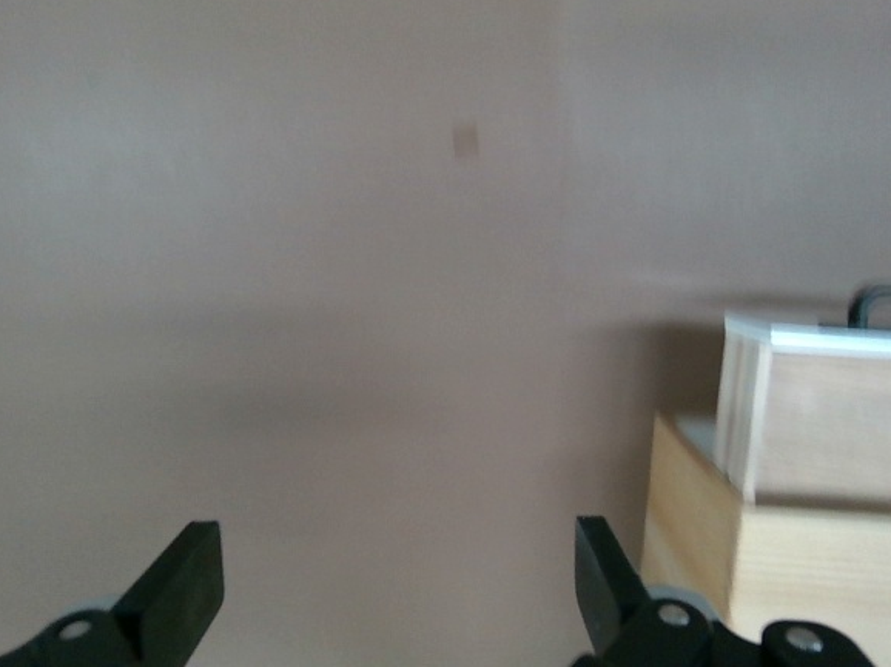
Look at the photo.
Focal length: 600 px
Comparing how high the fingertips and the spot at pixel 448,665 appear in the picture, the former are higher.
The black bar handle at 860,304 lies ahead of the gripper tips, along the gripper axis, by 27 cm.
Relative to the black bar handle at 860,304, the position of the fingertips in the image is lower.
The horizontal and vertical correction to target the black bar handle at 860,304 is 32 cm to the right and 4 cm up.
